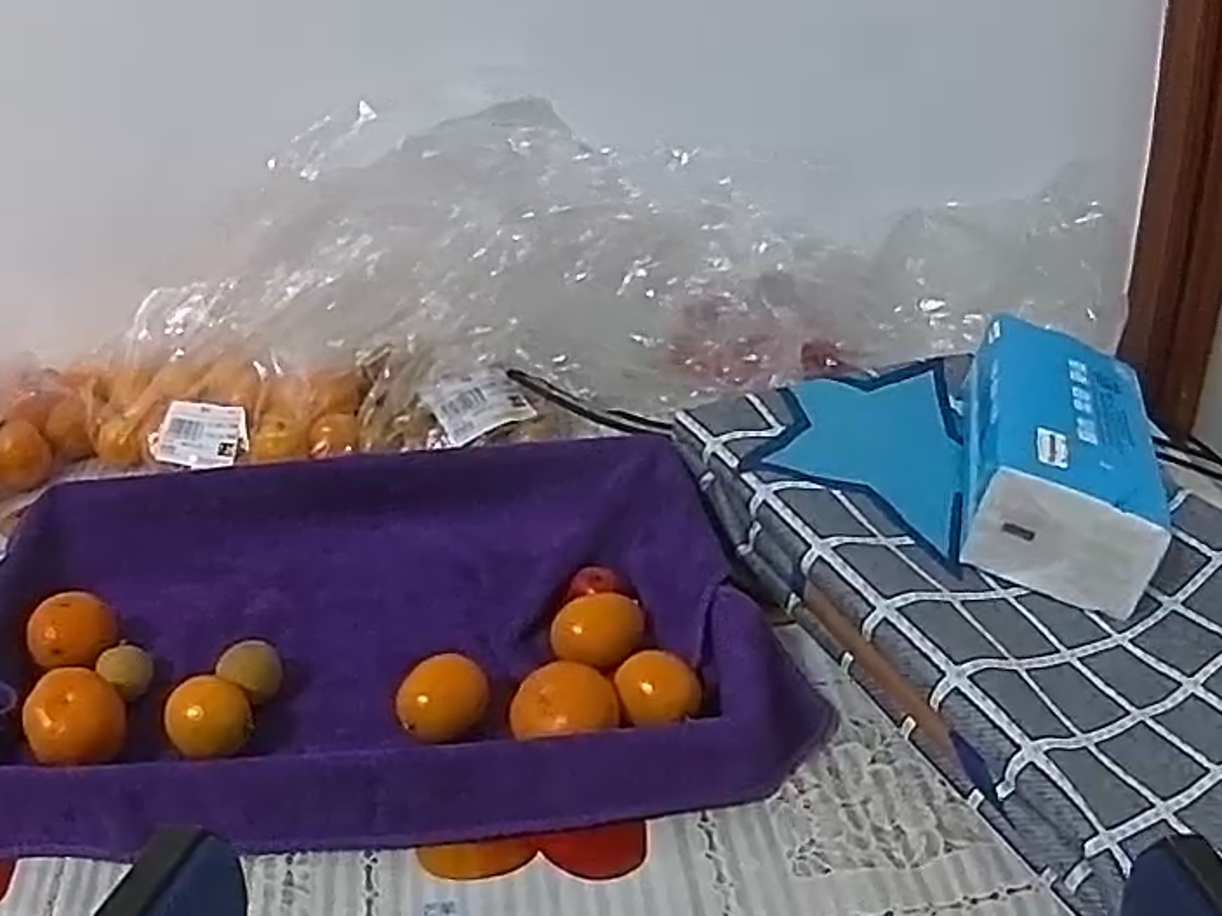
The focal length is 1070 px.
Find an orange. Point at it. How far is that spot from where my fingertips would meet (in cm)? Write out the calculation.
Where the fingertips would meet: at (692, 829), depth ≈ 12.9 cm
Orange: at (562, 699), depth ≈ 38.2 cm
Forward = object depth − fingertip depth = 38.2 − 12.9 = 25.3 cm
Right of the fingertips ≈ -4.5 cm
Down from the fingertips ≈ 2.3 cm
Distance = √(forward² + right² + down²) = √(25.3² + (-4.5)² + 2.3²) = 25.8 cm
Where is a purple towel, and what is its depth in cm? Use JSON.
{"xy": [379, 565], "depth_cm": 49.5}
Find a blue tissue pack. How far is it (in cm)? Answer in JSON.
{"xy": [1064, 487], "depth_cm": 43.3}
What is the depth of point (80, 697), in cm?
36.2
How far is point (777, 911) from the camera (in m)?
0.348
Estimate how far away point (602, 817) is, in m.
0.373
